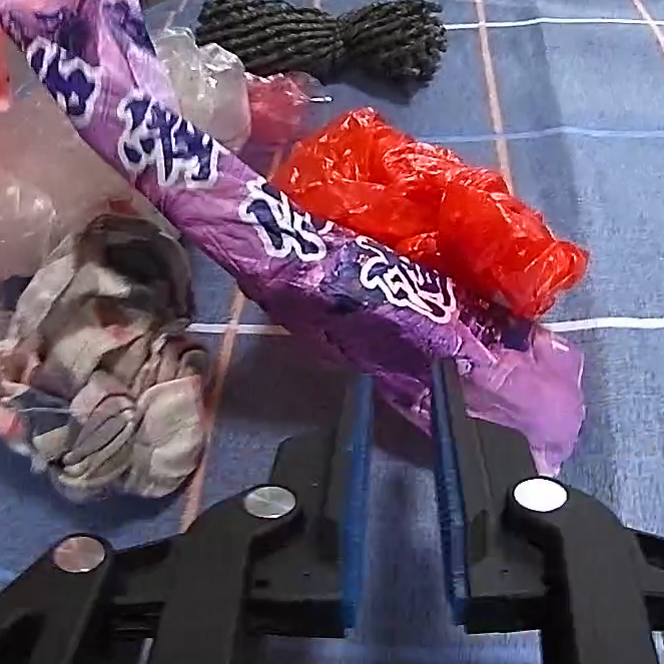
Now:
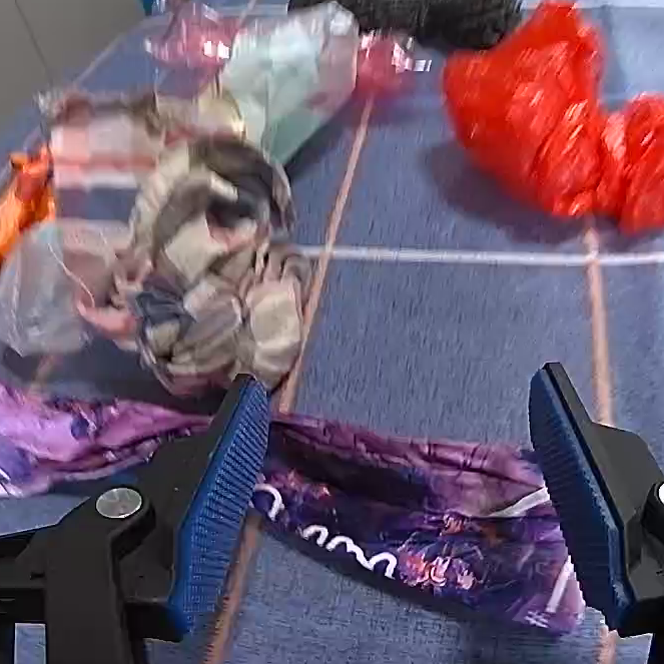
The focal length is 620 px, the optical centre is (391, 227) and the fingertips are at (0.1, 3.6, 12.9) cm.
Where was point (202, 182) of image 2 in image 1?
[89, 281]
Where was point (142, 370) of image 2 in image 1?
[36, 476]
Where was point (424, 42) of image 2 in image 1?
[334, 77]
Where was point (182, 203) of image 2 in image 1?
[69, 303]
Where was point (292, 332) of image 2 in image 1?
[193, 432]
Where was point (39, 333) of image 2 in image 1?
out of view
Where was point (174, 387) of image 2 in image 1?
[69, 495]
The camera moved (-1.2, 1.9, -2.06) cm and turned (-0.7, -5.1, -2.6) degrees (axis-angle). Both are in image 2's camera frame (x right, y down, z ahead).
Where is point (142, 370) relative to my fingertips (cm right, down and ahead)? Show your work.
In image 1: (36, 476)
Lens distortion: too large to triangulate
Depth ≈ 18.4 cm
Right of the camera ≈ -8.0 cm
Down from the camera ≈ 4.6 cm
Offset = (right, down, depth) − fingertips = (-8.0, 4.6, 18.4) − (0.1, 3.6, 12.9) = (-8.1, 1.0, 5.5) cm
Between the fingers? no
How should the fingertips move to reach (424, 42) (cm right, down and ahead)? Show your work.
In image 1: (334, 77)
Lens distortion: too large to triangulate
Depth ≈ 29.8 cm
Right of the camera ≈ 1.6 cm
Down from the camera ≈ -9.2 cm
Offset = (right, down, depth) − fingertips = (1.6, -9.2, 29.8) − (0.1, 3.6, 12.9) = (1.5, -12.8, 16.9) cm
Between the fingers? no
